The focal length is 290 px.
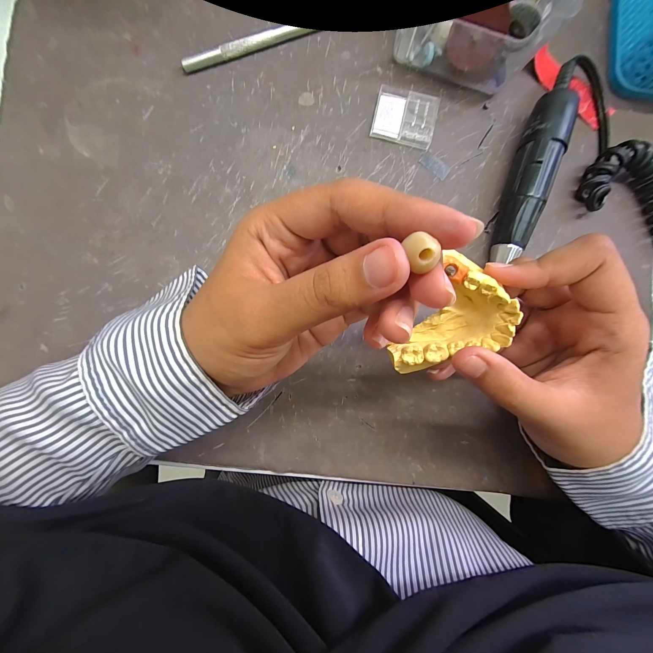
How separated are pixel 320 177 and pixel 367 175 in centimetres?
3.5

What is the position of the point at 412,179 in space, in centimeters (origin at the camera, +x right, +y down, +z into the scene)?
(6.3, -10.8, 21.2)

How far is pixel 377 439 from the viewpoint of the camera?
0.212 meters

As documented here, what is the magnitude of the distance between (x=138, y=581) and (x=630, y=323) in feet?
0.845

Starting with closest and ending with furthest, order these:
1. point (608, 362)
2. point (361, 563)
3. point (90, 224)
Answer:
point (608, 362) → point (361, 563) → point (90, 224)

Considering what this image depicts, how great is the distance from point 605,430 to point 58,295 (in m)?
0.330

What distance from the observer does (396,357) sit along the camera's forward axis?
0.468 feet

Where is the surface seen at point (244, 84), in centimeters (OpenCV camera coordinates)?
(-5.9, -17.5, 20.9)

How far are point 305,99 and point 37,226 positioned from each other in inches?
8.28

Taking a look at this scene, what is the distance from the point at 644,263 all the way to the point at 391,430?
0.227 meters

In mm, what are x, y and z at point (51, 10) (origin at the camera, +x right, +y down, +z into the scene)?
(-195, -223, 204)

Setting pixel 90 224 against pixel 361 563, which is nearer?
pixel 361 563

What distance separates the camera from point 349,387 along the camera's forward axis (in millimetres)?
212

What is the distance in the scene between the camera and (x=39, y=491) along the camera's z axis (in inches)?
5.58

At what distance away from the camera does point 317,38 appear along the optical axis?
20.9cm

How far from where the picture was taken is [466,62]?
19.4 centimetres

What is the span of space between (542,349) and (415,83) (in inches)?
8.09

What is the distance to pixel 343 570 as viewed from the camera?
15.2 centimetres

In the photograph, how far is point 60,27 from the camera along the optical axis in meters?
0.205

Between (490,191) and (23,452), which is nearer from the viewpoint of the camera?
(23,452)

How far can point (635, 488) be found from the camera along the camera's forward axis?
14.4 centimetres

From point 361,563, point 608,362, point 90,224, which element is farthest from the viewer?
point 90,224
